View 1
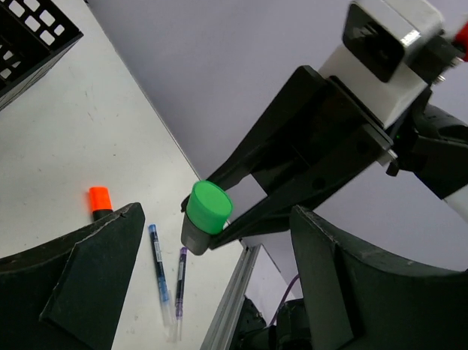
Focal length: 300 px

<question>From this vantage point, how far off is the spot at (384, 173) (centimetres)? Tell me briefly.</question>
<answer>The depth is 61.5 cm.</answer>
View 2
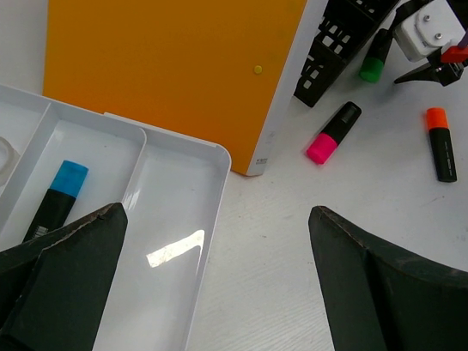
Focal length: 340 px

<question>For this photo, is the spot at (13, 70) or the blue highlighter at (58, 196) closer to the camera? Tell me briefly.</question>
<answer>The blue highlighter at (58, 196) is closer to the camera.</answer>
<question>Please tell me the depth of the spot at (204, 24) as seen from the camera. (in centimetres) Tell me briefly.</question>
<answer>Maybe 30.5 cm.</answer>
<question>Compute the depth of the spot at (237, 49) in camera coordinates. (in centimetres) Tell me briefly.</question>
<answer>It's about 31.2 cm away.</answer>
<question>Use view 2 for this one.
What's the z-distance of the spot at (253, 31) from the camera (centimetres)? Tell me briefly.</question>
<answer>The spot at (253, 31) sits about 30.3 cm away.</answer>
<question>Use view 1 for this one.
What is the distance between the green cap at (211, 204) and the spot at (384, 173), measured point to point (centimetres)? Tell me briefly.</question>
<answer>It's about 56.0 cm.</answer>
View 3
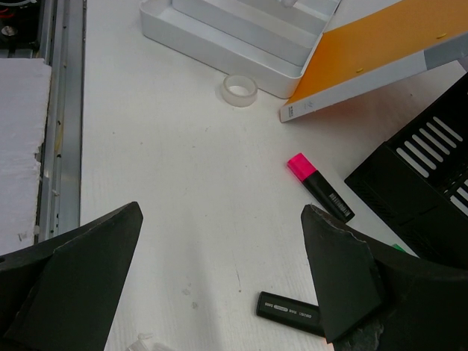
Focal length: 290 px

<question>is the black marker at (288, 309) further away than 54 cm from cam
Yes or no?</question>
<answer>no</answer>
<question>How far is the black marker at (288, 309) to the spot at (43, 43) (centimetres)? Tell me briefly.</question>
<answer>Looks like 49.4 cm.</answer>
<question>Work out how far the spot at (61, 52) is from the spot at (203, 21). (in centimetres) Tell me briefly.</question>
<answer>roughly 23.2 cm</answer>
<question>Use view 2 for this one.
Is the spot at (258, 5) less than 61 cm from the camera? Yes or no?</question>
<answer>yes</answer>
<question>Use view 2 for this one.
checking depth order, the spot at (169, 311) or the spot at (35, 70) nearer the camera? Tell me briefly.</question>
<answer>The spot at (169, 311) is nearer.</answer>
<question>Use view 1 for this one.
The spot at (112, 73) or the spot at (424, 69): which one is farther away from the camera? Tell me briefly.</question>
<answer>That would be the spot at (112, 73).</answer>
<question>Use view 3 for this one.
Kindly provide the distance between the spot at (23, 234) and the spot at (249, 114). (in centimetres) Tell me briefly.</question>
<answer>I get 30.8 cm.</answer>
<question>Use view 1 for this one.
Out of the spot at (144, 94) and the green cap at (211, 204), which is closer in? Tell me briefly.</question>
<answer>The green cap at (211, 204), it seems.</answer>
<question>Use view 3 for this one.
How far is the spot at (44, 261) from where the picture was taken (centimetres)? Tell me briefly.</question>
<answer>Approximately 7.6 cm.</answer>
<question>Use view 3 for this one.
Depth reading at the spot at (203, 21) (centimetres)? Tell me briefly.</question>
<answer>Maybe 50.3 cm.</answer>
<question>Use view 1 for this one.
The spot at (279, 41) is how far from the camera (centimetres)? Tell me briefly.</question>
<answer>The camera is 58.8 cm from the spot at (279, 41).</answer>
